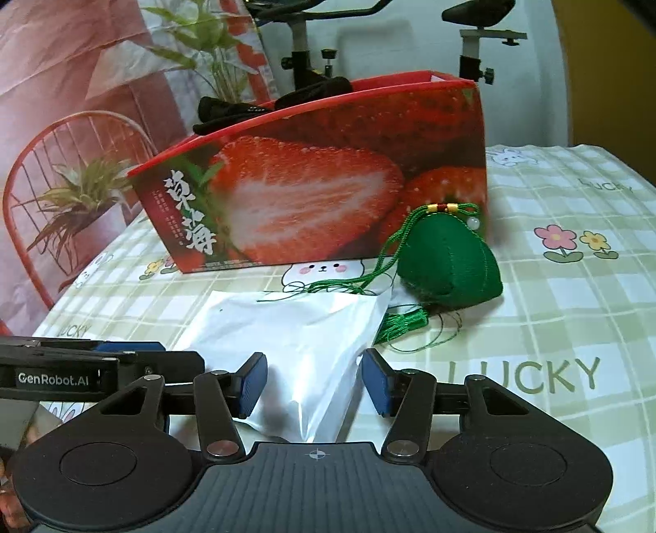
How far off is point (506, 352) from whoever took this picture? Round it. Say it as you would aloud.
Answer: Fourteen centimetres.
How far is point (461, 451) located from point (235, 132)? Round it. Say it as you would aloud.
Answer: Twenty-two centimetres.
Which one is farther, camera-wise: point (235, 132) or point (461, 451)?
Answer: Point (235, 132).
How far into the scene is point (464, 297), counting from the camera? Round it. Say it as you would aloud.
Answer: Fifteen centimetres.
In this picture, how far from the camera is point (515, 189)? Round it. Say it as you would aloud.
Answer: Twenty-seven centimetres.
